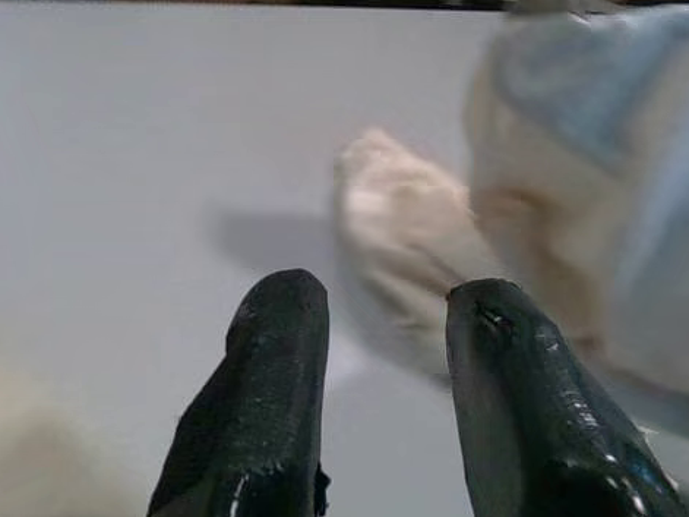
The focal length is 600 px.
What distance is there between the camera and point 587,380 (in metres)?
0.070

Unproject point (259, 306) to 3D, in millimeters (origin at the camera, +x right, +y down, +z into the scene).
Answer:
(-12, 7, 82)

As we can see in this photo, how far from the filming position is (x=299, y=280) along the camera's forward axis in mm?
94

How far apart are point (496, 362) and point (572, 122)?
185 millimetres

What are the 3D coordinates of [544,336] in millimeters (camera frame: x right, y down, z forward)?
(25, 10, 74)

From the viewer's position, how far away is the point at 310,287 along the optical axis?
0.091 meters

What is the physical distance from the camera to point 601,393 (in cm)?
6.9

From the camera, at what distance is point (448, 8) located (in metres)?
0.967

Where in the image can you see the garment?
[626,198]

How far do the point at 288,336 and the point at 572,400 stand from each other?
0.110 feet

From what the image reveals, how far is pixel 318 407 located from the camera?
7.4 centimetres

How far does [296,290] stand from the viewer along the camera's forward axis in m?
0.087

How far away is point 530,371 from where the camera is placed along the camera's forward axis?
0.069 metres
